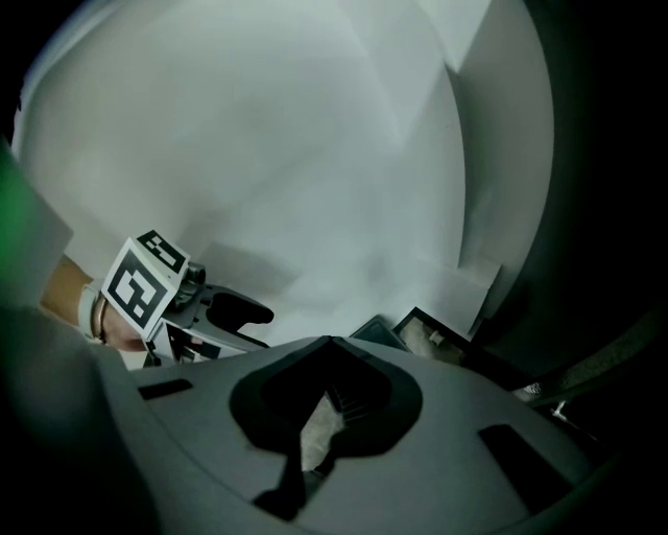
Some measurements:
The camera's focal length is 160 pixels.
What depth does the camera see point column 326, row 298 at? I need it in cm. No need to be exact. About 37 cm.
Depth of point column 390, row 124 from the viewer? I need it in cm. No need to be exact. About 27 cm.
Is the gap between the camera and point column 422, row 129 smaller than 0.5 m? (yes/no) Yes.
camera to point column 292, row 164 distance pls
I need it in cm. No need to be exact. About 22 cm.
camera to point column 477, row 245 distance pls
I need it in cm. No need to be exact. About 35 cm.
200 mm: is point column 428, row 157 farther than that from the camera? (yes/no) Yes.
